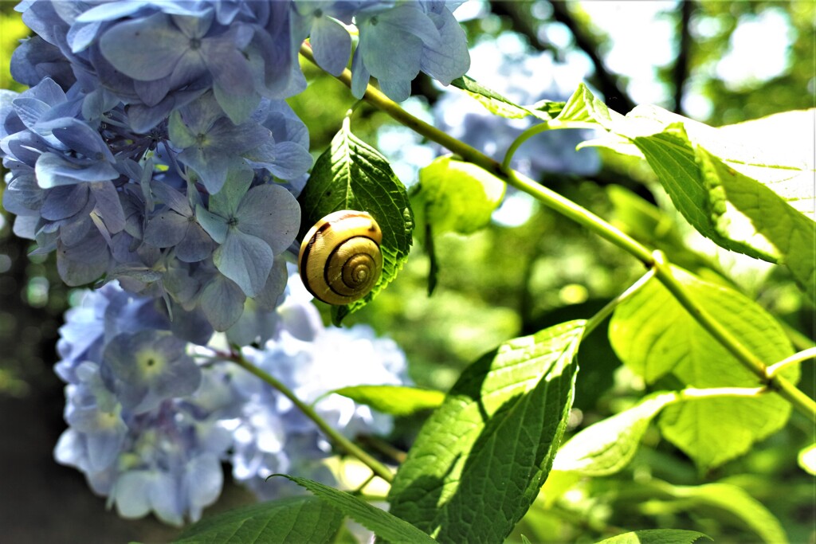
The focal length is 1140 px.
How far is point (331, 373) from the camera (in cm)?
46.1
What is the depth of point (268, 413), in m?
0.438
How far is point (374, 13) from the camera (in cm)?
29.4
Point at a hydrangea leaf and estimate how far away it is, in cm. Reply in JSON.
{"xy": [704, 365], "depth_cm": 41.2}
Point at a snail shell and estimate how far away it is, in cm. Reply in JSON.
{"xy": [341, 257], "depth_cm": 30.6}
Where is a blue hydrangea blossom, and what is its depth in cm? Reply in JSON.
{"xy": [206, 404], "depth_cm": 41.8}
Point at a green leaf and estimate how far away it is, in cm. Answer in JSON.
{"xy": [360, 193], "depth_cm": 32.4}
